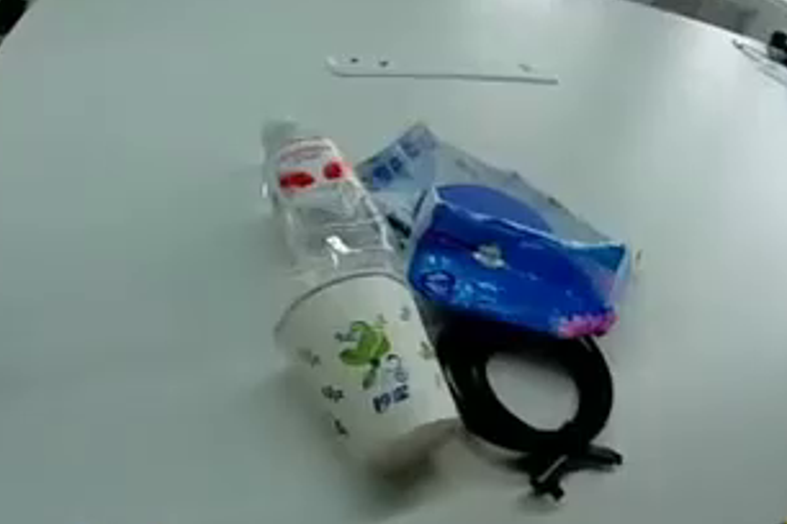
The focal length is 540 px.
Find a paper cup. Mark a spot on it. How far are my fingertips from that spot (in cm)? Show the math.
Where the fingertips would meet: pixel (461, 505), depth ≈ 12.4 cm
Paper cup: pixel (356, 340), depth ≈ 23.3 cm
Forward = object depth - fingertip depth = 23.3 - 12.4 = 10.9 cm
Right of the fingertips ≈ -4.8 cm
Down from the fingertips ≈ -3.1 cm
Total distance = sqrt(forward^2 + right^2 + down^2) = sqrt(10.9^2 + (-4.8)^2 + (-3.1)^2) = 12.3 cm
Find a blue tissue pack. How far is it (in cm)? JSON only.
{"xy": [497, 250], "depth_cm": 34.2}
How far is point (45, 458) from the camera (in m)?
0.201
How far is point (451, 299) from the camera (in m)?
0.305
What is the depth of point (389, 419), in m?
0.220
